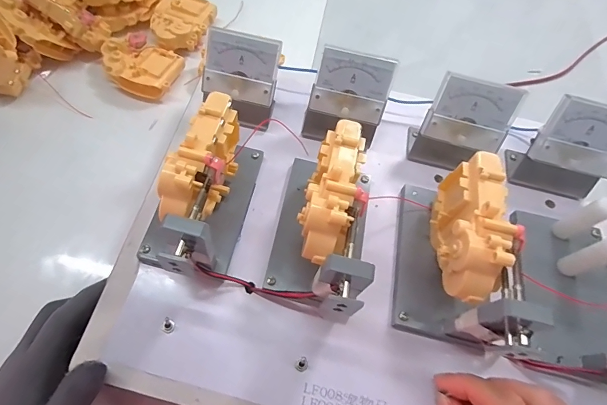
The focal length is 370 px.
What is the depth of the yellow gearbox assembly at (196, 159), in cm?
28.3
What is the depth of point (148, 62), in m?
0.432
